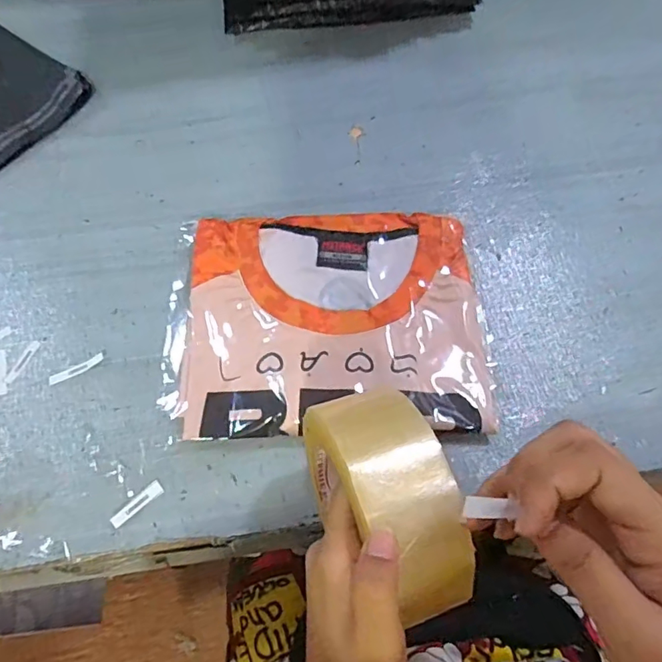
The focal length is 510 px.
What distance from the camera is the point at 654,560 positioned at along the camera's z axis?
0.179 meters

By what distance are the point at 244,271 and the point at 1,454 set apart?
220 millimetres

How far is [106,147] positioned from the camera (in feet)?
1.599

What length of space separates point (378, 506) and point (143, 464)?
0.205 meters

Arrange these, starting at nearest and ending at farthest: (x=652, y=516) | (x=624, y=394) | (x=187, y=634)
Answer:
(x=652, y=516) → (x=624, y=394) → (x=187, y=634)

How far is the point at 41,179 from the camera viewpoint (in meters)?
0.469

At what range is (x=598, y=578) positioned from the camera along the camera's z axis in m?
0.181

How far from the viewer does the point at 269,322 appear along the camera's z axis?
0.391m

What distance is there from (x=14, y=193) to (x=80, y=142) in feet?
0.257

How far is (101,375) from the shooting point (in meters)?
0.391

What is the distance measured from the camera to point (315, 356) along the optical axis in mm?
378

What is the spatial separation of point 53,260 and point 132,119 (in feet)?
0.561

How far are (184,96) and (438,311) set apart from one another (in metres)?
0.347

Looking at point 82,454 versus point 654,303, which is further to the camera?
point 654,303

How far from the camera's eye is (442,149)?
19.61 inches

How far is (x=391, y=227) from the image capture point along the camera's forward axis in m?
0.429

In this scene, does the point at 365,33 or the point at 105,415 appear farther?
the point at 365,33

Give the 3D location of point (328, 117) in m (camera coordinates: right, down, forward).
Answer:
(-0.002, -0.211, 0.506)

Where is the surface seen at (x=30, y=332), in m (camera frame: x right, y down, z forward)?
(-0.239, 0.001, 0.407)

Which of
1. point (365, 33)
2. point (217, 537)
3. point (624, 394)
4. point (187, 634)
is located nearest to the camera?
point (217, 537)

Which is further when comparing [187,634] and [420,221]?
[187,634]

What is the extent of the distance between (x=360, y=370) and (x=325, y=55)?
0.362 meters

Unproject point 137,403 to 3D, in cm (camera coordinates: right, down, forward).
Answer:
(-14.5, 5.4, 38.1)
